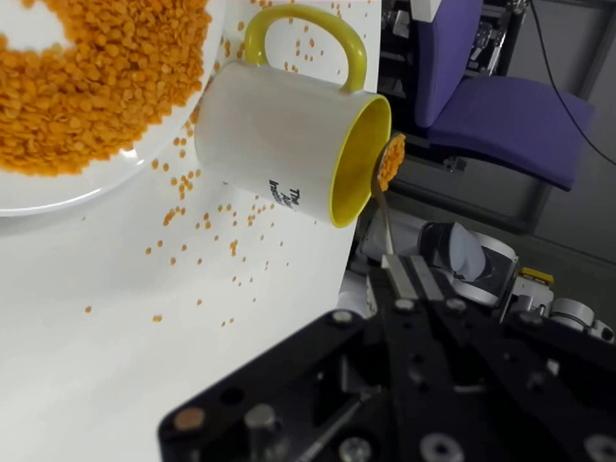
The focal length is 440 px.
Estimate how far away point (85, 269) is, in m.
0.22
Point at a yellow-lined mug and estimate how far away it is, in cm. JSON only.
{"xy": [290, 129], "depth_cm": 23.4}
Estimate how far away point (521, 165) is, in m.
1.35
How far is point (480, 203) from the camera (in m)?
2.56
